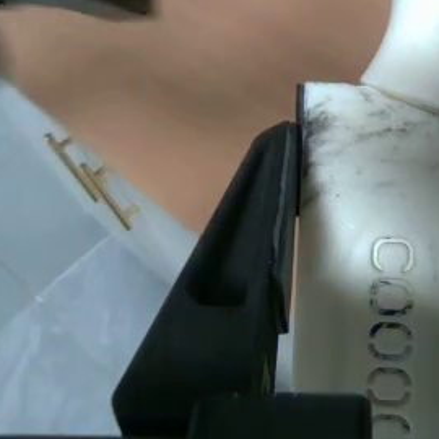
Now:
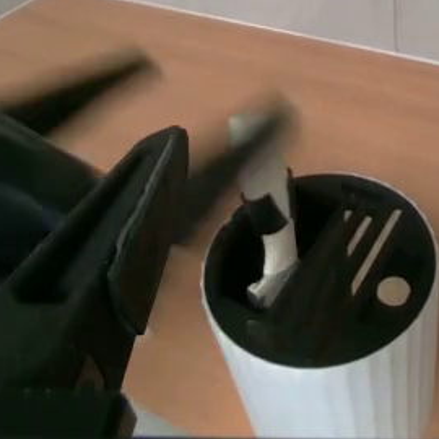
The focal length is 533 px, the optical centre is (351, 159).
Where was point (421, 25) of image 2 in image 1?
out of view
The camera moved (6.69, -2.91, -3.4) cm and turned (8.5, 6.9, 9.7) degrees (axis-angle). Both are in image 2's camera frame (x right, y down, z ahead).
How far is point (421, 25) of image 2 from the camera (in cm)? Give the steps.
Same point in image 1: out of view, so can't triangulate
Depth ≈ 74.0 cm
